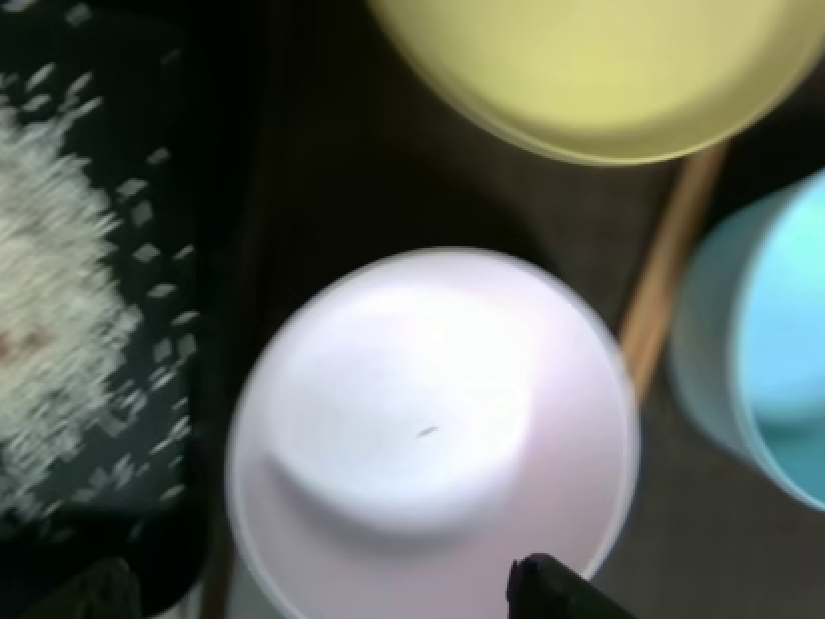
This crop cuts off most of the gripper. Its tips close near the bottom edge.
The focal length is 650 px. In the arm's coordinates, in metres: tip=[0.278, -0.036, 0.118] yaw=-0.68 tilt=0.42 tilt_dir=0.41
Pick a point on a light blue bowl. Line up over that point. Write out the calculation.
Light blue bowl: at (816, 316)
Where the gripper would land: (252, 454)
Gap right in the image ≈ 0.225 m
Gap up in the image ≈ 0.039 m
Image right, in the arm's axes = (cos(yaw), sin(yaw)) = (cos(-0.68), sin(-0.68)) = (0.778, -0.629)
Image up, in the arm's axes = (-sin(yaw), cos(yaw)) = (0.629, 0.778)
Move = gap right × image right + gap up × image up = 0.225 × (0.778, -0.629) + 0.039 × (0.629, 0.778) = (0.200, -0.111) m
New position = tip + move = (0.278, -0.036) + (0.200, -0.111) = (0.478, -0.147) m
Distance to move = √(0.200² + (-0.111)²) = 0.229 m
Lined up to begin with (within 0.02 m)? 0.229 ≥ 0.02, so no
